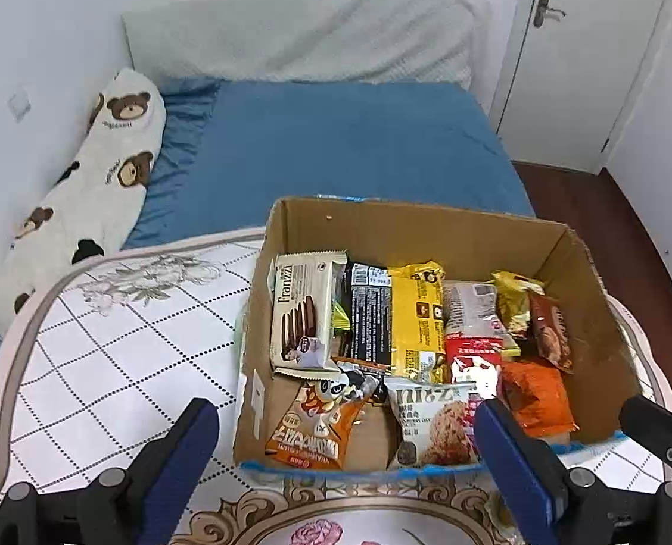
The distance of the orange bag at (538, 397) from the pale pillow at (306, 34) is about 146.6 cm.
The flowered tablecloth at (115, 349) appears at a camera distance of 31.4 cm.
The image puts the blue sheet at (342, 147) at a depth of 109.9 cm.
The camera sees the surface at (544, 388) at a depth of 28.8 cm.
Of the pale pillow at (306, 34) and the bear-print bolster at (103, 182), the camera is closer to the bear-print bolster.
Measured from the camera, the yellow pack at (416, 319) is 34.1 cm away.
